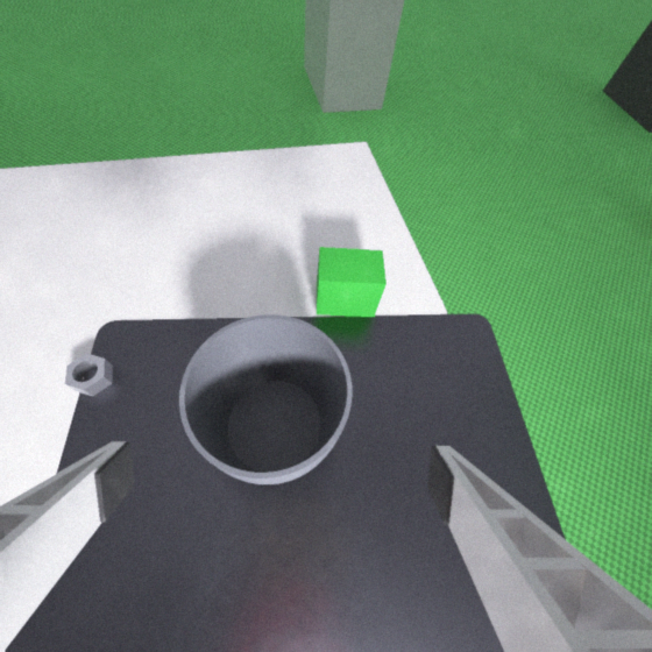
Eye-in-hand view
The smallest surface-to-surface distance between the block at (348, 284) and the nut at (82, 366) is 16.6cm.
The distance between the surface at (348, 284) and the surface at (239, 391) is 11.5cm.
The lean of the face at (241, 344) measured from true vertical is 2°.
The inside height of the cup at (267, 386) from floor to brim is 7.6cm.
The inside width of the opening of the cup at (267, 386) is 8.5cm.
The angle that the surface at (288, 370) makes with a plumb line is 14°.
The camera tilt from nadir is 30°.
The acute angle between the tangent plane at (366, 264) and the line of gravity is 90°.
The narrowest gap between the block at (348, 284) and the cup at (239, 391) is 5.9cm.
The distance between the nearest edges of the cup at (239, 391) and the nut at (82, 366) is 8.9cm.
